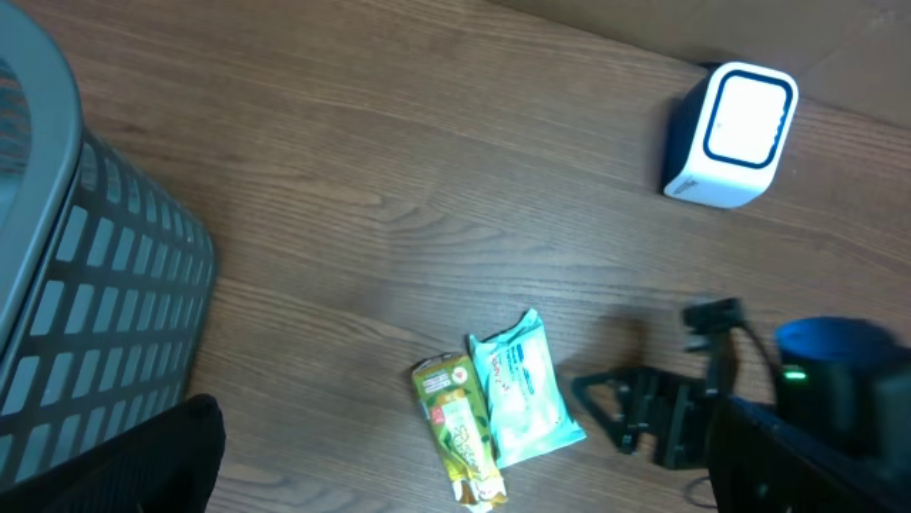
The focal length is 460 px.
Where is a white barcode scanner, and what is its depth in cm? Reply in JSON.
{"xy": [735, 113], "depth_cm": 43.8}
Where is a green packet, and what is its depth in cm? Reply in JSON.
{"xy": [444, 376], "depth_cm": 41.5}
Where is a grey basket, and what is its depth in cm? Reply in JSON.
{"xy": [106, 248], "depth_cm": 24.9}
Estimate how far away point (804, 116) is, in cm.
53.3
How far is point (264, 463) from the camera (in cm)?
43.0
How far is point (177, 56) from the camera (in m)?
0.48
